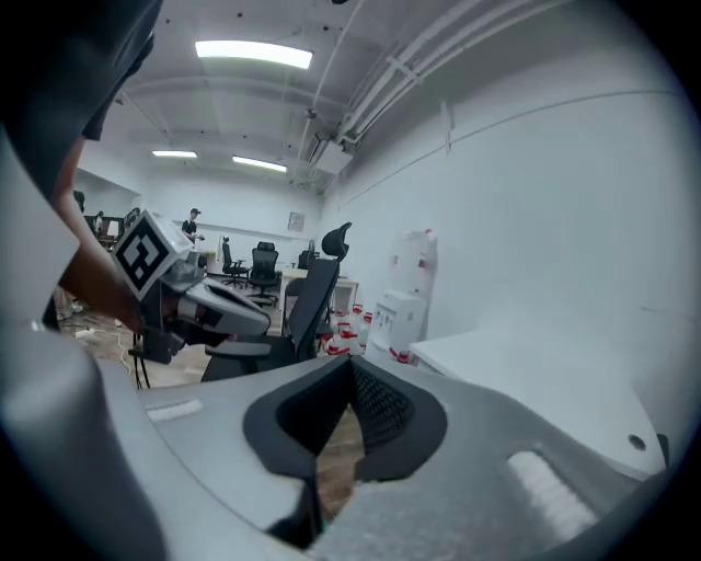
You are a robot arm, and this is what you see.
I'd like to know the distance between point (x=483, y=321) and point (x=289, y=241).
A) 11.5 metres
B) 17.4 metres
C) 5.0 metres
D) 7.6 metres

C)

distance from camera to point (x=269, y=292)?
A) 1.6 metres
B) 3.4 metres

B)

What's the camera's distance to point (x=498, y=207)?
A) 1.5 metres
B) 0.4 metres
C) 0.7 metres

C)

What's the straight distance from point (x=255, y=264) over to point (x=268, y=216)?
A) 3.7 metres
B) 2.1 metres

B)

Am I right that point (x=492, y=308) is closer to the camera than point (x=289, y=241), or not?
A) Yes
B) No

A)

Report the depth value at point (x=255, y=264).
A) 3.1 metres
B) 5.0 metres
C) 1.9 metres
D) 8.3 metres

A)

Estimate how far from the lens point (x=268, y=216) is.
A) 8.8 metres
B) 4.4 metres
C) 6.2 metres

B)

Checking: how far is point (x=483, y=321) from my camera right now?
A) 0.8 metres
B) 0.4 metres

A)

